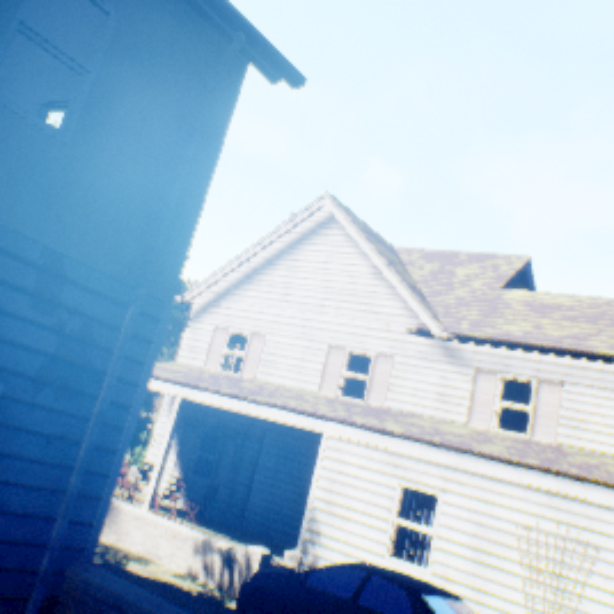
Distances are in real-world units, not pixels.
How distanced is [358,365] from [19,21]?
21.7 meters

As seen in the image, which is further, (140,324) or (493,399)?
(493,399)

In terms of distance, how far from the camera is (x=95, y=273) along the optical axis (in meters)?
7.47

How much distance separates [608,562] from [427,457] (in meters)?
3.79

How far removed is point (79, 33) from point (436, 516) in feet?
39.0

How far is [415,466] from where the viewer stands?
17.0 m

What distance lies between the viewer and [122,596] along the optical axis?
7265 mm

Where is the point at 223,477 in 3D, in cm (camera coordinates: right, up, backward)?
(-283, -531, -2560)

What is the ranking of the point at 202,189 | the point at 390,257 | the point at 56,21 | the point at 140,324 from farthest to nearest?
1. the point at 390,257
2. the point at 56,21
3. the point at 202,189
4. the point at 140,324

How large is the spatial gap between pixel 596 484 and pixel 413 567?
405 cm

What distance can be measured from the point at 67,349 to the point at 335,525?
37.6 feet

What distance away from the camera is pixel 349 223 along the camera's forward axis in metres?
25.3

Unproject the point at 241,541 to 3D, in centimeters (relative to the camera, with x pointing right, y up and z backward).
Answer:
(-185, -609, -2159)

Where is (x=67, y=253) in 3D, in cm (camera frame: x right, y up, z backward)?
(-237, 56, -715)

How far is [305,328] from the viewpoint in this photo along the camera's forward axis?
84.1 ft

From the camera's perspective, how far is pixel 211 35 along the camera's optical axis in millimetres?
8410

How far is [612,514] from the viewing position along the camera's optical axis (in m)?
14.8

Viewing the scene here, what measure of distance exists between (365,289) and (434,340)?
3.02m

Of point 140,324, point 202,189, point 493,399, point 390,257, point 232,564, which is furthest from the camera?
point 390,257

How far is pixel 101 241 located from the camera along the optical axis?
24.6 feet

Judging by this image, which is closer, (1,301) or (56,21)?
(1,301)

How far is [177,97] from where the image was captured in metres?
8.08

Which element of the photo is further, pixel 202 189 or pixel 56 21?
pixel 56 21
